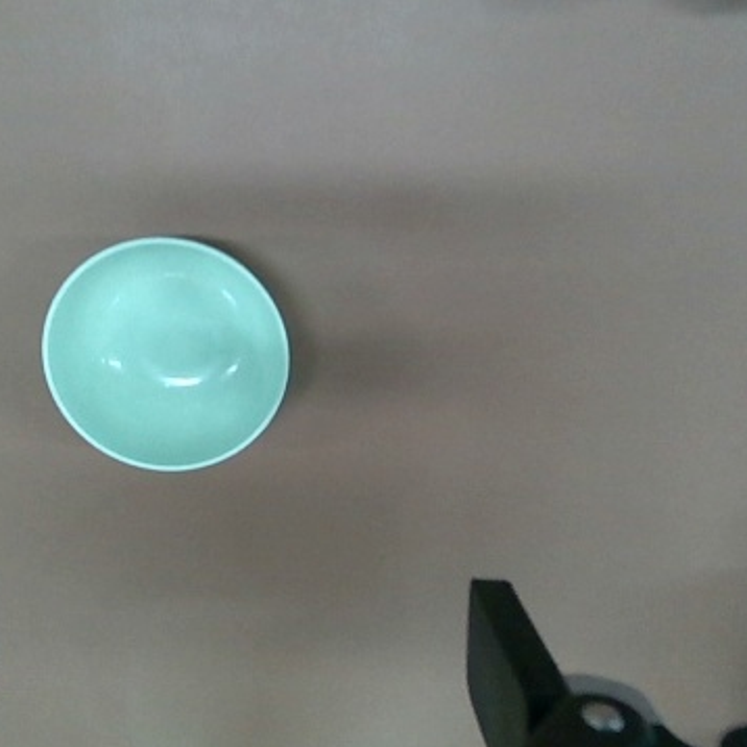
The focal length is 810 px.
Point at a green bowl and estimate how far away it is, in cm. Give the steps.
Position in the image: (163, 349)
Opposite edges: (42, 354), (288, 354)
Span in the image = 288 - 42 = 246 px
True span ≈ 13.6 cm
Depth = focal length * true span / span in the image = 810 * 13.6 / 246 = 44.8 cm
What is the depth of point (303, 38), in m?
0.444
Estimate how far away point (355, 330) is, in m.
0.492
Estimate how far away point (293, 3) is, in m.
0.439
